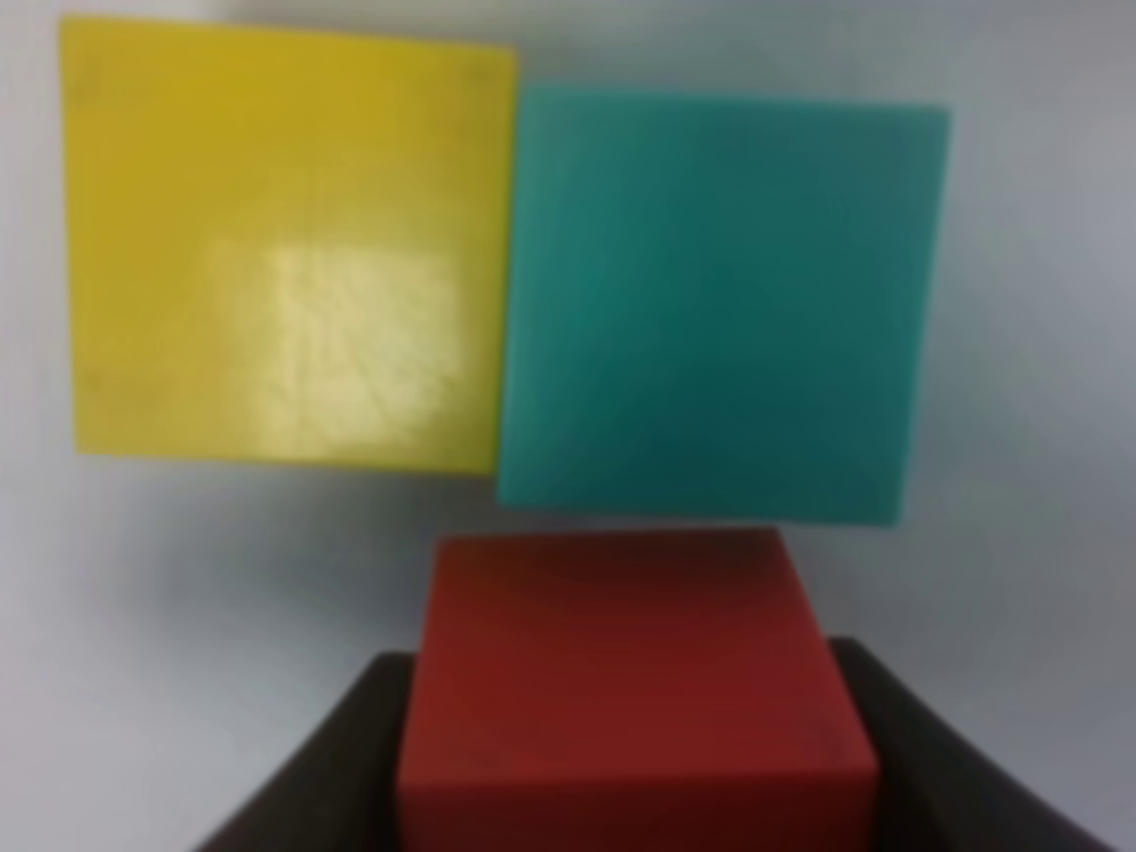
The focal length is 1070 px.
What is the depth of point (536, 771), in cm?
9.0
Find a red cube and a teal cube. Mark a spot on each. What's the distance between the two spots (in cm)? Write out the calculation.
Red cube: at (631, 682), depth ≈ 10.0 cm
Teal cube: at (719, 302), depth ≈ 9.4 cm
Offset in the image plane ≈ 3.6 cm
Depth offset = 10.0 − 9.4 = 0.6 cm
Straight-line distance = √(offset in the image plane² + depth offset²) = √(3.6² + 0.6²) = 3.6 cm
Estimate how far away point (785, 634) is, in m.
0.105
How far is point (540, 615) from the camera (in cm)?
10.9
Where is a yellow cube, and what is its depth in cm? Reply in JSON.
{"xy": [286, 240], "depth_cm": 9.6}
